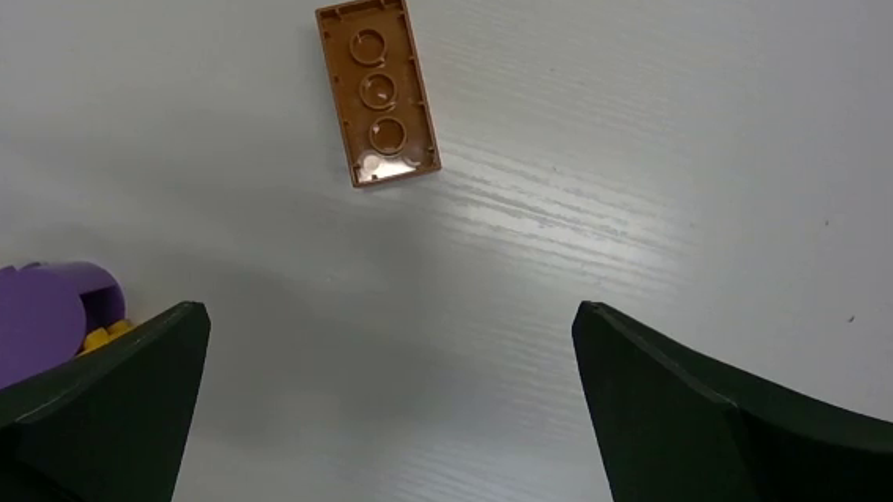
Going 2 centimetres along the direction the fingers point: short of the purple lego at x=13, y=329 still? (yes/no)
Yes
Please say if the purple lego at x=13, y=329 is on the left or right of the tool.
left
